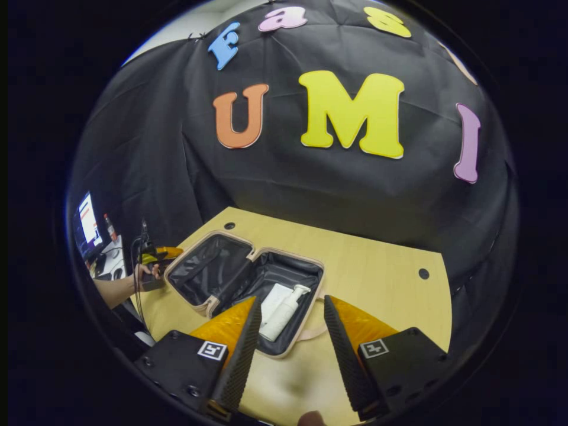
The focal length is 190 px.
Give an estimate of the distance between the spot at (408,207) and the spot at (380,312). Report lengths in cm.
43.1 centimetres

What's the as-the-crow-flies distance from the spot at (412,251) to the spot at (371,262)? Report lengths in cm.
19.9 centimetres

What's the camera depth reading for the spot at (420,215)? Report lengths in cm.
60.2 centimetres

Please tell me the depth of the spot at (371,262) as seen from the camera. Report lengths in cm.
61.4 centimetres

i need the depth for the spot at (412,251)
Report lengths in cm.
63.3 centimetres

